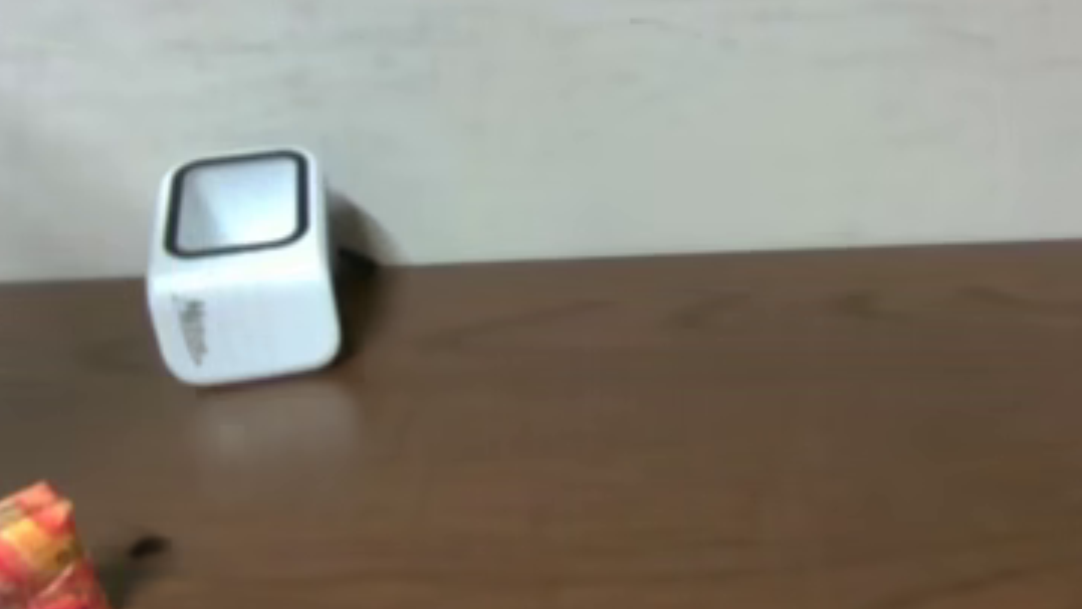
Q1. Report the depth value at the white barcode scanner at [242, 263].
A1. The white barcode scanner at [242, 263] sits about 47.2 centimeters away.

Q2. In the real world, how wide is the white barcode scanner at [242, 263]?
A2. Best guess: 8.7 centimeters.

